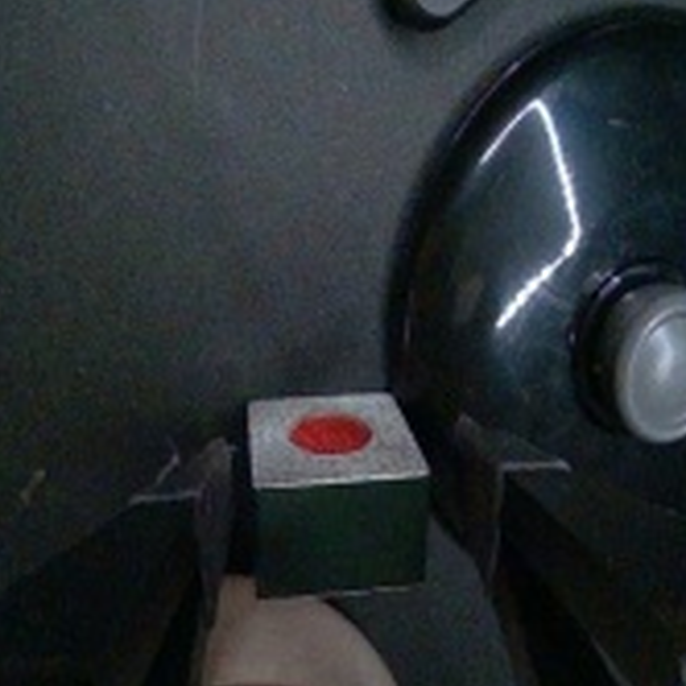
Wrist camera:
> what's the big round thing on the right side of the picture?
a shiny black lid with a grey knob
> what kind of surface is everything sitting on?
a plain dark grey surface
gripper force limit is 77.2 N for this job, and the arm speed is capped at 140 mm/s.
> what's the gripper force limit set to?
77.2 N
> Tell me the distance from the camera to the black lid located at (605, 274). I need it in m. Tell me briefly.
It's about 0.155 meters away.
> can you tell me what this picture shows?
a close view from a gripper with a sushi-like block, white on top with a red circle and dark green sides, between its jaws, next to a shiny black lid with a grey knob on a dark surface.
